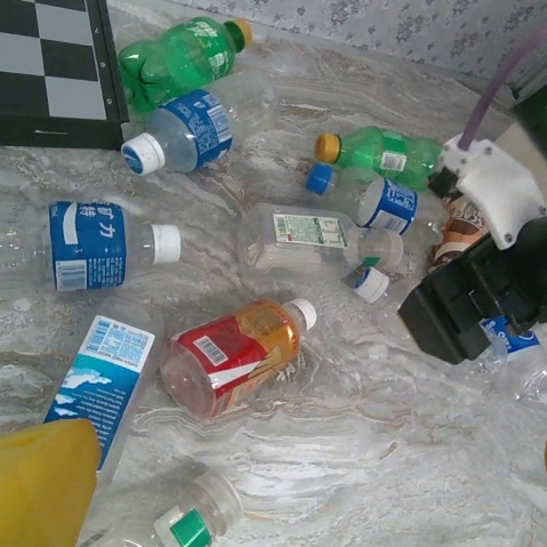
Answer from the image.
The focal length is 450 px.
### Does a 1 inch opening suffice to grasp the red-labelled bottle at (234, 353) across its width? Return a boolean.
False

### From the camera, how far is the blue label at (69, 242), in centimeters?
30 centimeters.

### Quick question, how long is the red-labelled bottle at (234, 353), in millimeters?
129 millimeters.

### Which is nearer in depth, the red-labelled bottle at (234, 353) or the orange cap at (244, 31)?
The red-labelled bottle.

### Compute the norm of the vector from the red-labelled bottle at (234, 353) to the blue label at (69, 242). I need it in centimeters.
13 centimeters.

